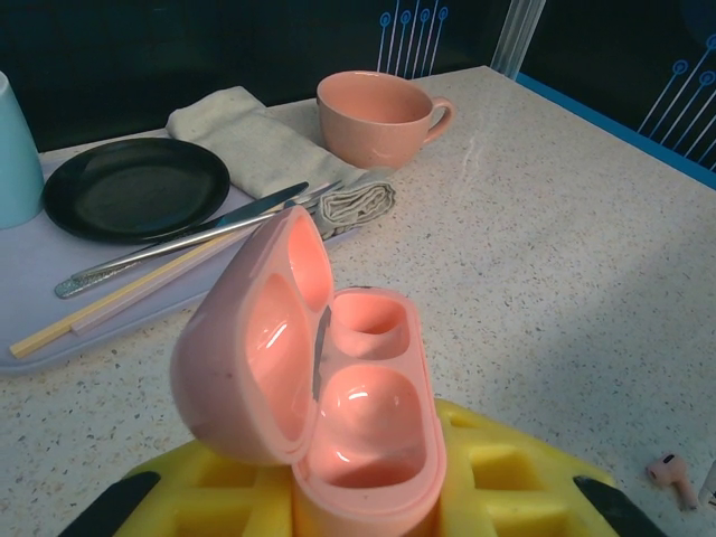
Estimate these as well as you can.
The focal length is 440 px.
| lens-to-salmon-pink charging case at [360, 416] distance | 7.1 cm |
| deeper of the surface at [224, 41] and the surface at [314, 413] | the surface at [224, 41] |
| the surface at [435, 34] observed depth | 64.6 cm |
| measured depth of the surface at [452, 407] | 8.0 cm |
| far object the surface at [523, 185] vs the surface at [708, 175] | the surface at [708, 175] |
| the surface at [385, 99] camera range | 47.4 cm |
